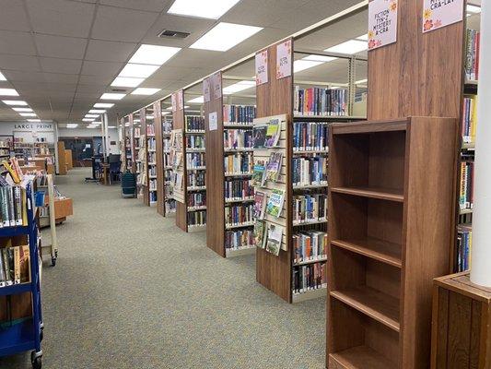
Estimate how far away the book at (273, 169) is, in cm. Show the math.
Endpoints: (277, 152), (271, 181)
Physical size: about 27.4 cm
Apparent size = sqrt((277 - 271)^2 + (181 - 152)^2) = 30 px
Focal length: about 360 px
Depth = focal length * physical size / apparent size = 360 * 27.4 / 30 = 328.8 cm
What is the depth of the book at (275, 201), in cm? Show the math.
Endpoints: (280, 189), (274, 217)
Physical size: about 26.7 cm
Apparent size = sqrt((280 - 274)^2 + (217 - 189)^2) = 29 px
Depth = focal length * physical size / apparent size = 360 * 26.7 / 29 = 331.4 cm
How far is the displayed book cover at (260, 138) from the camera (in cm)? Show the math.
Endpoints: (260, 125), (260, 148)
Physical size: about 22.1 cm
Apparent size = 148 - 125 = 23 px
Depth = focal length * physical size / apparent size = 360 * 22.1 / 23 = 345.9 cm
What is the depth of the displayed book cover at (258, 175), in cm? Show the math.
Endpoints: (259, 161), (257, 186)
Physical size: about 24.9 cm
Apparent size = sqrt((259 - 257)^2 + (186 - 161)^2) = 25 px
Depth = focal length * physical size / apparent size = 360 * 24.9 / 25 = 358.6 cm
